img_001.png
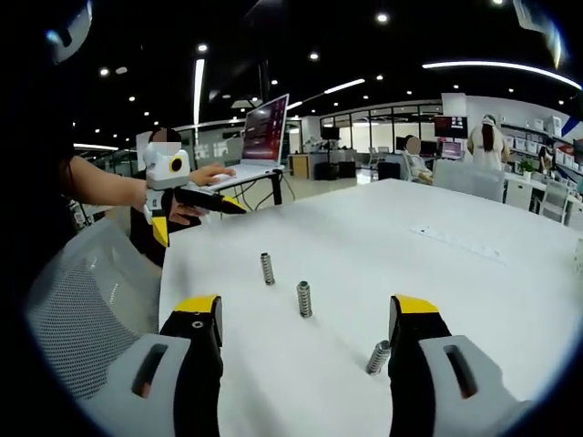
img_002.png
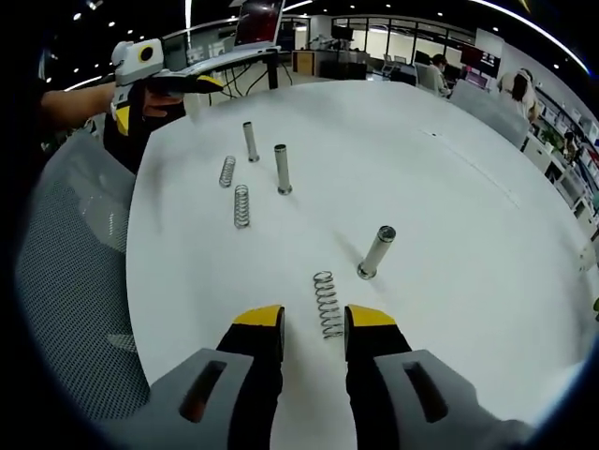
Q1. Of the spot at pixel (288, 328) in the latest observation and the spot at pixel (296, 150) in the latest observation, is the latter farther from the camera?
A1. Yes

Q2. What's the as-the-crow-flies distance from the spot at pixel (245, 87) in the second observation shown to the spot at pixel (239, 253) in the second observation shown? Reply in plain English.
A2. As the crow flies, the spot at pixel (245, 87) in the second observation shown to the spot at pixel (239, 253) in the second observation shown is 434.1 cm.

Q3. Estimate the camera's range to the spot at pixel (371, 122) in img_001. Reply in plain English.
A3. The z-distance from the camera to the spot at pixel (371, 122) in img_001 is 538.0 cm.

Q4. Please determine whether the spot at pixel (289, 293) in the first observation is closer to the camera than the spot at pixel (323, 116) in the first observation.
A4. Yes

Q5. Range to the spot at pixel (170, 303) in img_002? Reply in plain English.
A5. The scene depth at the spot at pixel (170, 303) in img_002 is 13.4 cm.

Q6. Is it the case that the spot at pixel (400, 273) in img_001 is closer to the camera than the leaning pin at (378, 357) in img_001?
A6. No

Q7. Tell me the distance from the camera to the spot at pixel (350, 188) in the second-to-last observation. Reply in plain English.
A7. The depth of the spot at pixel (350, 188) in the second-to-last observation is 91.5 cm.

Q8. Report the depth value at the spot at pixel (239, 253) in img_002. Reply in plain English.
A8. The depth of the spot at pixel (239, 253) in img_002 is 16.9 cm.

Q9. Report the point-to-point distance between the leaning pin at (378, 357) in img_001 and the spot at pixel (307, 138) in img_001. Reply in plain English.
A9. A string stretched from the leaning pin at (378, 357) in img_001 to the spot at pixel (307, 138) in img_001 would measure 612.9 cm.

